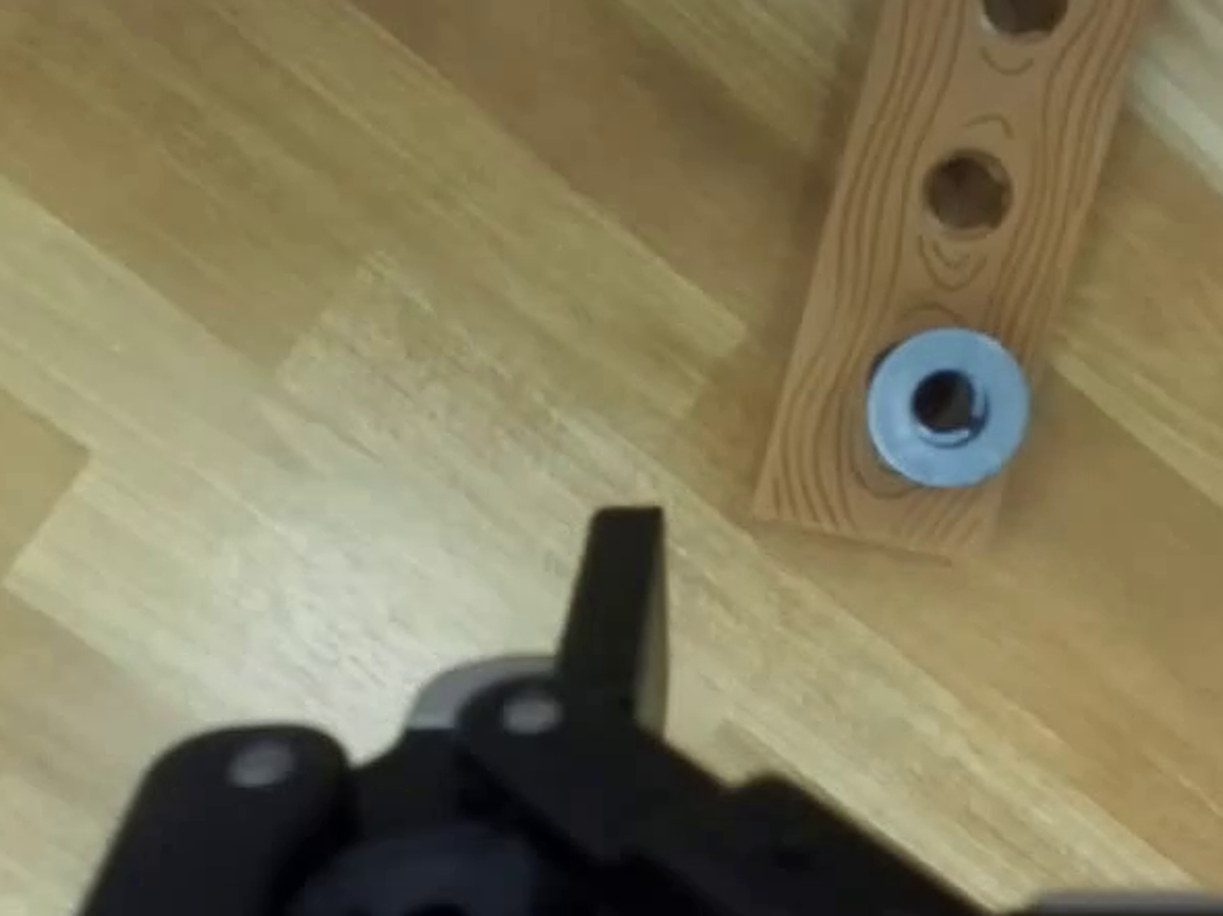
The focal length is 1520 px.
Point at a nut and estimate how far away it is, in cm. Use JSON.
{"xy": [902, 417], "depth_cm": 24.1}
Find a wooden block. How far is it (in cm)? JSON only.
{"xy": [998, 94], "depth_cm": 23.4}
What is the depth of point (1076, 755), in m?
0.267
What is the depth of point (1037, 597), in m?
0.259
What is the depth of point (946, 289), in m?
0.240
